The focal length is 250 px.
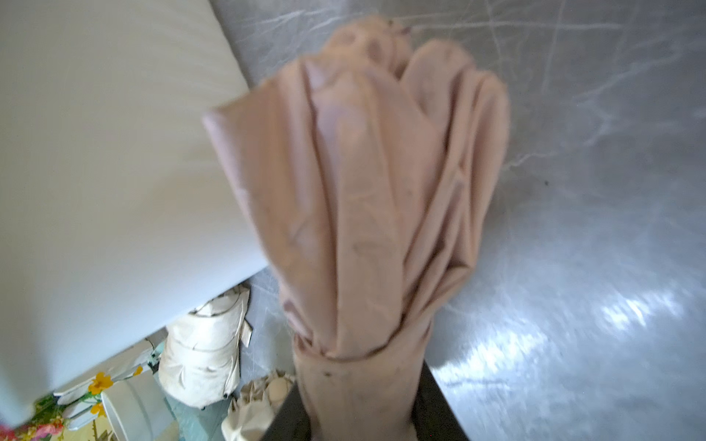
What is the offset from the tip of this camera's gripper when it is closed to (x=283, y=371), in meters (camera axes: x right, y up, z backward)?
(-0.078, -0.088, -0.151)

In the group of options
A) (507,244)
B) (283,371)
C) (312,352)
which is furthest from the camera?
(283,371)

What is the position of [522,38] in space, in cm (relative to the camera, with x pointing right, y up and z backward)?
(6.7, 7.1, -10.3)

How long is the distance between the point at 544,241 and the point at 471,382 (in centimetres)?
8.9

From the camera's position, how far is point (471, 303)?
13.8 cm

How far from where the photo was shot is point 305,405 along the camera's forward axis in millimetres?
67

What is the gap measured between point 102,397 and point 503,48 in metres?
0.54

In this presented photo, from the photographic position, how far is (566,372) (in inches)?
4.73

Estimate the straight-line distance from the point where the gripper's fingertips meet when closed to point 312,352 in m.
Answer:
0.04

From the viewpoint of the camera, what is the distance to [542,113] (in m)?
0.10

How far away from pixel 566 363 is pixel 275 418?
0.440 feet

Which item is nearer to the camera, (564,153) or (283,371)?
(564,153)

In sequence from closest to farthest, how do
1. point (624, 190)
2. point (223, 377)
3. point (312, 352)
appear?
point (312, 352) → point (624, 190) → point (223, 377)

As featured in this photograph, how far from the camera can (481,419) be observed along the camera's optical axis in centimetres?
14.9

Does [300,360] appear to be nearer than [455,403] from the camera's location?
Yes

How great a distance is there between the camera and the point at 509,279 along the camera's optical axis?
0.12 meters

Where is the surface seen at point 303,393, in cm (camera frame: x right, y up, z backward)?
(-1.6, -4.4, -6.8)

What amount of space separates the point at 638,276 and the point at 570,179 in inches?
1.75

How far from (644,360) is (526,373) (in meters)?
0.05

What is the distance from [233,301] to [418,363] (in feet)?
0.67

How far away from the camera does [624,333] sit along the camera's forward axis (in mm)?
105

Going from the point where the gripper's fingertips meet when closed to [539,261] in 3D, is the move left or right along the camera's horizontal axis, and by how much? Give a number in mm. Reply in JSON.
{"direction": "right", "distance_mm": 83}

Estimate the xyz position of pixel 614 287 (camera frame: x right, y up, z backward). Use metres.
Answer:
(0.107, -0.026, -0.104)

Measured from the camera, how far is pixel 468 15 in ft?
0.37

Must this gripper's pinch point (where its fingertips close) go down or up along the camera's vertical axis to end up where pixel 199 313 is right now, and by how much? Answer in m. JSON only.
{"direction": "down", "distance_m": 0.024}

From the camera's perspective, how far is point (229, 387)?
28.7 cm

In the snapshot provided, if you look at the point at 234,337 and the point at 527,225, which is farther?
the point at 234,337
